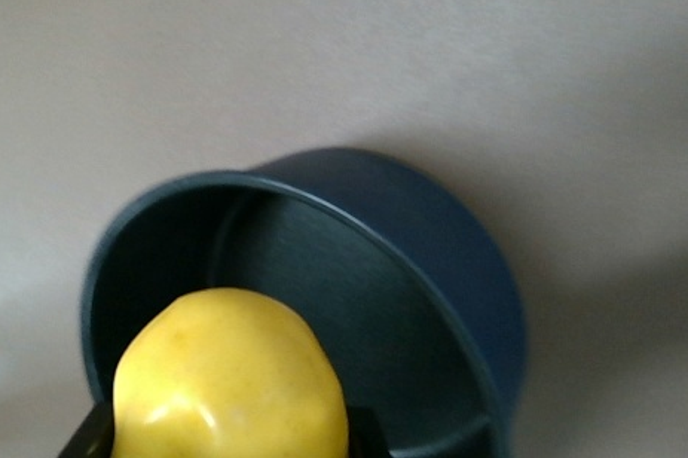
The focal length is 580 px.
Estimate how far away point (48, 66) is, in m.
0.34
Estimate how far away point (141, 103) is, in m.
0.30
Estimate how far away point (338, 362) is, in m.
0.28
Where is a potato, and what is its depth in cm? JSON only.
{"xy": [232, 443], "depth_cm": 11.8}
